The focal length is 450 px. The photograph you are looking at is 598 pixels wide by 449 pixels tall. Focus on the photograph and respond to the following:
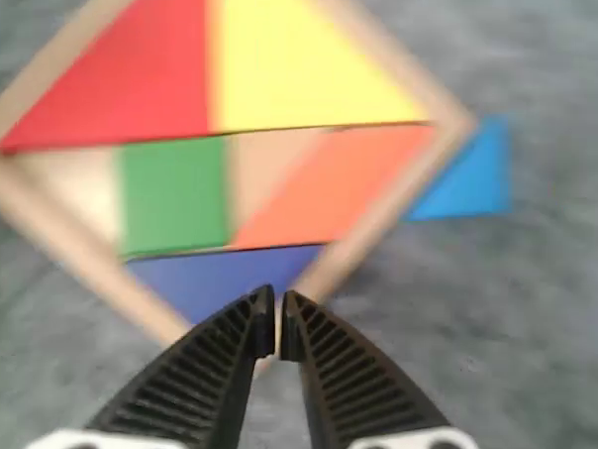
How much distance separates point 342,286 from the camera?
0.517ft

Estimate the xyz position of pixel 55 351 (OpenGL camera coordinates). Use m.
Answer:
(-0.081, -0.042, -0.150)

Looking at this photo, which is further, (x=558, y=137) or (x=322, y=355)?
(x=558, y=137)

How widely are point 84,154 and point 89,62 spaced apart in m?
0.029

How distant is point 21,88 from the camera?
141 millimetres

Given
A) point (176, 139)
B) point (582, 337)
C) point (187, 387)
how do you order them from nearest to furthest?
point (187, 387), point (176, 139), point (582, 337)

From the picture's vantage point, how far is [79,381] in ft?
0.494

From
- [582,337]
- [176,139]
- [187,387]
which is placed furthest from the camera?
[582,337]

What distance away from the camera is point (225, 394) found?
0.087m

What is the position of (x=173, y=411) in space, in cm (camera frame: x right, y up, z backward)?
(-2.2, -3.3, -8.1)

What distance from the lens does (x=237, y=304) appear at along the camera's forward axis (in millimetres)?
112

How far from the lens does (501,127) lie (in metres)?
0.151

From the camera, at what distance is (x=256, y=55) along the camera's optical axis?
0.471 feet

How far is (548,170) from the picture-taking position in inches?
6.35

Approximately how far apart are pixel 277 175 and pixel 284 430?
0.288ft

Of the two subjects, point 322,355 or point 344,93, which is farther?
point 344,93

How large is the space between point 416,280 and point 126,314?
0.329 ft

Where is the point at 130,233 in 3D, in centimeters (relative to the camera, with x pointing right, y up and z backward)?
(-5.3, -0.3, -14.0)

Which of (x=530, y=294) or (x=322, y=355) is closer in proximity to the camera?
(x=322, y=355)

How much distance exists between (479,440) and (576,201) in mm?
92

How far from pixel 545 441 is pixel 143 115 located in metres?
0.179

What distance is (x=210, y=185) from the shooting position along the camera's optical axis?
14.1cm

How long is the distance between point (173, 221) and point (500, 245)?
11.3 centimetres
